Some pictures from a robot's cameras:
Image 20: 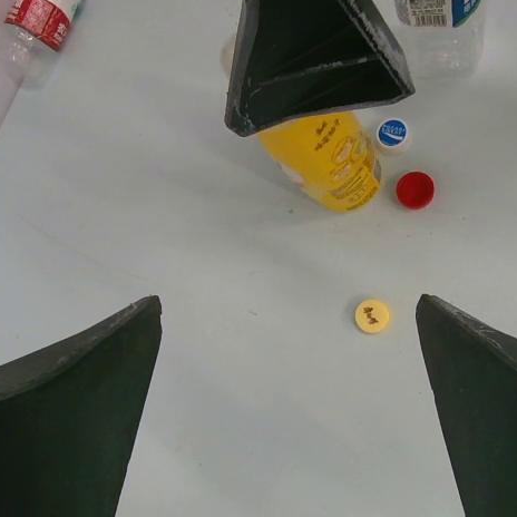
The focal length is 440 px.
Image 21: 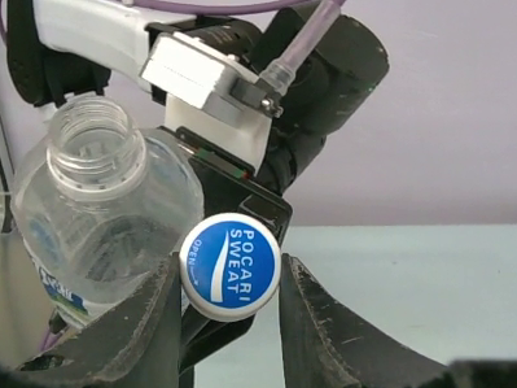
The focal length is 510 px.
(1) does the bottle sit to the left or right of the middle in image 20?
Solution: Right.
